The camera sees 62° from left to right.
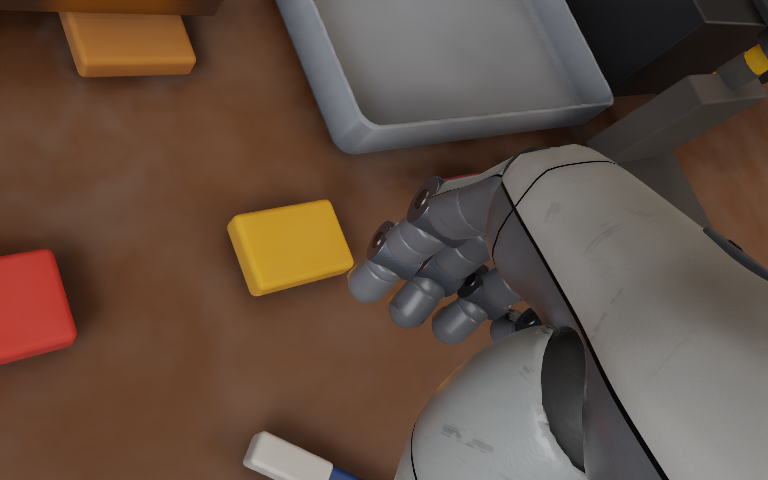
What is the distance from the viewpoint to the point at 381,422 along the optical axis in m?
0.28

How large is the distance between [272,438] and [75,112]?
0.15 m

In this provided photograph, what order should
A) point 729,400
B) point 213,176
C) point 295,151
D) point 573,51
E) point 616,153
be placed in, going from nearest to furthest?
point 729,400, point 213,176, point 295,151, point 616,153, point 573,51

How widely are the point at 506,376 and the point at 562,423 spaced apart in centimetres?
1.0

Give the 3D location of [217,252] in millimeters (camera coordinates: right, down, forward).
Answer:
(-71, 5, 274)

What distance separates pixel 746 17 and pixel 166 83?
394 millimetres

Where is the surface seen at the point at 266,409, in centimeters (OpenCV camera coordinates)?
(-4.7, 6.8, 25.9)

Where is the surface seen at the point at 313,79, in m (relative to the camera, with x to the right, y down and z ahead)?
(-0.036, -0.082, 0.330)

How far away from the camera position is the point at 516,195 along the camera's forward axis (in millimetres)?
129

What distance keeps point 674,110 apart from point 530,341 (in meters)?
0.33

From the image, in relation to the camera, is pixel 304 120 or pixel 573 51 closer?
pixel 304 120

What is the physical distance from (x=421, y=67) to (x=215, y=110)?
13.9 cm

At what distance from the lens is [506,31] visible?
1.476 ft

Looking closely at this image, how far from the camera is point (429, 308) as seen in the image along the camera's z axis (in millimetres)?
214

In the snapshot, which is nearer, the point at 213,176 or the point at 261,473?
the point at 261,473

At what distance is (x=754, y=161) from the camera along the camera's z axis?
0.59 metres

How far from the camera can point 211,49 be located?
31.4 cm

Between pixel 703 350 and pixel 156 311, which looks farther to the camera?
pixel 156 311

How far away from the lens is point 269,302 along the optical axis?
0.28 m

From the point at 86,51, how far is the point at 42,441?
15.3 centimetres

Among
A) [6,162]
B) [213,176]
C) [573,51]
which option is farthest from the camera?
[573,51]

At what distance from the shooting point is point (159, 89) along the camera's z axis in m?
0.29

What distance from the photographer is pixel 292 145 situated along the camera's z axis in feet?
1.04
